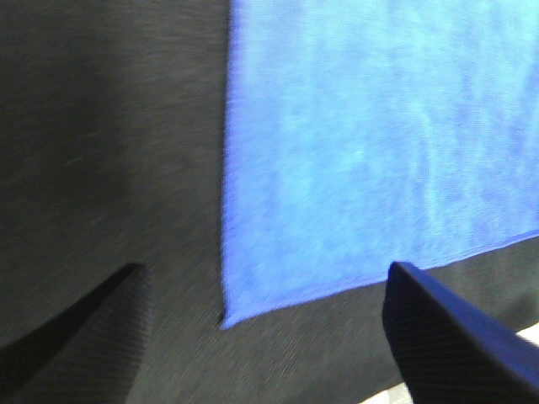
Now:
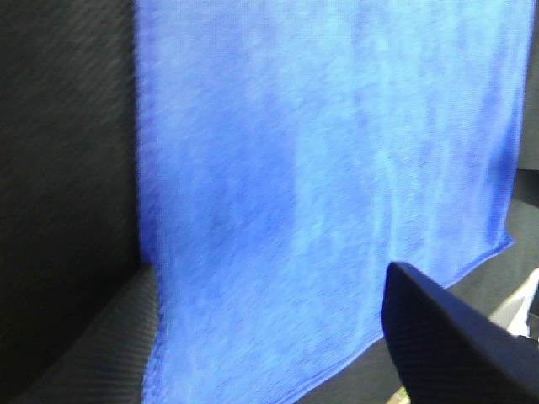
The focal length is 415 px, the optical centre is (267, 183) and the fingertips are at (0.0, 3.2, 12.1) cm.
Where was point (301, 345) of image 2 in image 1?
[344, 247]
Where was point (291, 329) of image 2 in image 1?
[336, 230]
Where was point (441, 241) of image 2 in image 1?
[484, 203]
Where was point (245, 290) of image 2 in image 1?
[299, 183]
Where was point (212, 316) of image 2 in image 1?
[273, 193]
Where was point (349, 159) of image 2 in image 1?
[386, 103]
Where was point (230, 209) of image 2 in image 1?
[287, 118]
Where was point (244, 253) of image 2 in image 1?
[298, 154]
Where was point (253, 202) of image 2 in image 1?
[306, 118]
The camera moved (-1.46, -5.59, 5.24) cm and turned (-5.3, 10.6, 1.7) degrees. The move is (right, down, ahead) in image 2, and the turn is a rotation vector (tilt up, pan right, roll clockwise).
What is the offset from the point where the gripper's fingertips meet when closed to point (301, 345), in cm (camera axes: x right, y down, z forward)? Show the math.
Match in image 1: (344, 247)
Lens distortion: small
With the camera's turn undone = (344, 247) rotated by (5.3, -10.6, -1.7) degrees = (267, 206)
Shift in y = 206 − 345 = -139 px
Pixels from centre = 206 − 183 = 23 px
Depth = (focal length × move down − pixels from centre × move ahead) / shift = (415 × (-5.59) − 23 × 5.24) / (-139) = (-2319.85 − 120.52) / (-139) = -2440.37 / (-139) = 17.6 cm
Right of the camera = (x − centre x) × depth / focal length = (301 − 267) × 17.6 / 415 = 1.4 cm
Down from the camera = (y − centre y) × depth / focal length = (345 − 183) × 17.6 / 415 = 6.9 cm
Offset = (right, down, depth) − fingertips = (1.4, 6.9, 17.6) − (0.0, 3.2, 12.1) = (1.4, 3.7, 5.5) cm
Between the fingers? no
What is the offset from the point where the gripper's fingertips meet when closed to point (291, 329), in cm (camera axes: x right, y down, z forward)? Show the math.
Match in image 1: (336, 230)
Lens distortion: small
With the camera's turn undone = (336, 230) rotated by (5.3, -10.6, -1.7) degrees = (259, 190)
Shift in y = 190 − 329 = -139 px
Pixels from centre = 190 − 183 = 7 px
Depth = (focal length × move down − pixels from centre × move ahead) / shift = (415 × (-5.59) − 7 × 5.24) / (-139) = (-2319.85 − 36.68) / (-139) = -2356.53 / (-139) = 17.0 cm
Right of the camera = (x − centre x) × depth / focal length = (291 − 267) × 17.0 / 415 = 1.0 cm
Down from the camera = (y − centre y) × depth / focal length = (329 − 183) × 17.0 / 415 = 6.0 cm
Offset = (right, down, depth) − fingertips = (1.0, 6.0, 17.0) − (0.0, 3.2, 12.1) = (1.0, 2.8, 4.9) cm
Between the fingers? no
